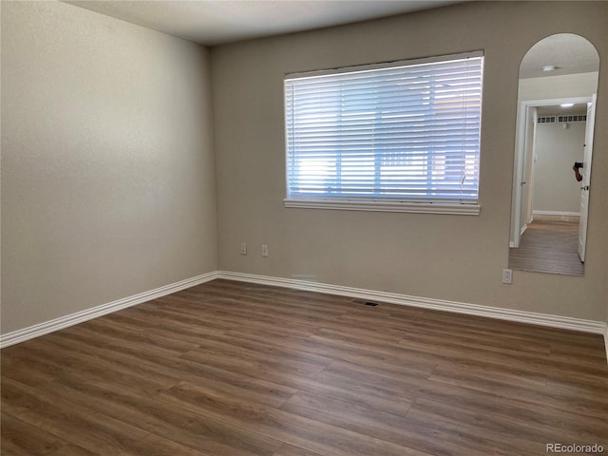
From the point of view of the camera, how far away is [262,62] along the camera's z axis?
4.36 metres

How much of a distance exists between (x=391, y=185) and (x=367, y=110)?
2.37ft

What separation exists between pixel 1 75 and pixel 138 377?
7.26 feet

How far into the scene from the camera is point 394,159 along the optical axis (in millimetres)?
3879

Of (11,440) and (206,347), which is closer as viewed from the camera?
(11,440)

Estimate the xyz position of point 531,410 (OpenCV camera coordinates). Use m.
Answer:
(1.14, 0.91, 2.16)

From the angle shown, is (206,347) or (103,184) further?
(103,184)

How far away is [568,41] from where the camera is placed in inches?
122

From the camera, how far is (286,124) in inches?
172

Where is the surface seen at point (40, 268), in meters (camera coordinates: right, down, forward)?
(-1.96, 0.30, 3.21)

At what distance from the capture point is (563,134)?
3.15 metres

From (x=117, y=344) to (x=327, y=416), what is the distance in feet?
5.60

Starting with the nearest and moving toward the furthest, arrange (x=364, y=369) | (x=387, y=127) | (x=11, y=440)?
(x=11, y=440), (x=364, y=369), (x=387, y=127)

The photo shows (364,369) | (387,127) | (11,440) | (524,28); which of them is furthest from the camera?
(387,127)

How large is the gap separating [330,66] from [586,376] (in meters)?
3.13

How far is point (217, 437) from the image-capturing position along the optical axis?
1.98 metres

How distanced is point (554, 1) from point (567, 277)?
202 centimetres

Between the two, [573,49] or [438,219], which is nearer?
[573,49]

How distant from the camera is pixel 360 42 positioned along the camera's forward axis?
12.6 feet

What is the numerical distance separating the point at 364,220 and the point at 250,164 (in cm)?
140

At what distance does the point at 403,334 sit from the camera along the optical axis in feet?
10.4

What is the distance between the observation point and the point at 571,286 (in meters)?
3.26

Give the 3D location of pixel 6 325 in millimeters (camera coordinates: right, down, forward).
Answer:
(-2085, 682, 3021)
